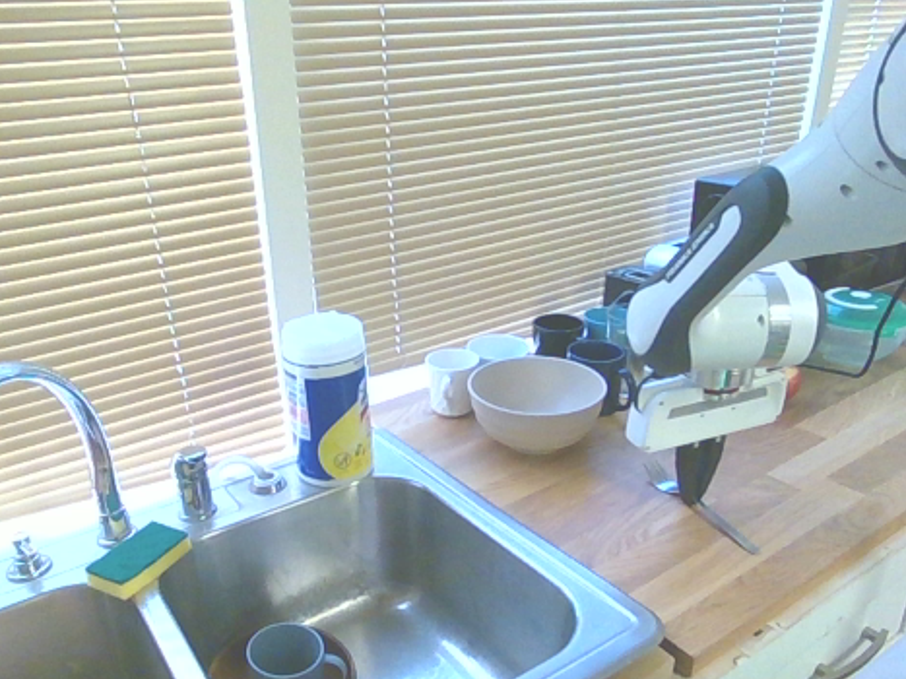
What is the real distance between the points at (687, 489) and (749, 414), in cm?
11.4
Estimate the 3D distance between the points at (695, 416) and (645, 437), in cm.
6.7
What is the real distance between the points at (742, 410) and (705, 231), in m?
0.336
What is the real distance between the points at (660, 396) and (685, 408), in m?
0.045
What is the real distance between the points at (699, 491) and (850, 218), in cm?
48.0
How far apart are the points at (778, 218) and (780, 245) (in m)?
0.023
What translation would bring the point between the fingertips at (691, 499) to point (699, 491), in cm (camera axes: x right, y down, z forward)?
0.7, -1.1, -0.6
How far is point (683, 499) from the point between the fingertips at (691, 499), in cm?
1.6
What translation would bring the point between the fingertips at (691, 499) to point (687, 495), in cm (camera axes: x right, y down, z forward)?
-1.3, -0.8, -2.0
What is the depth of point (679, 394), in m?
0.842
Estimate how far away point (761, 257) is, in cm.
59.3
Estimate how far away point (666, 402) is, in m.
0.839
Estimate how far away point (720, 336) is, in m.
0.706
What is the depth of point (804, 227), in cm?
55.7
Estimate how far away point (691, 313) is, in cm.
67.3
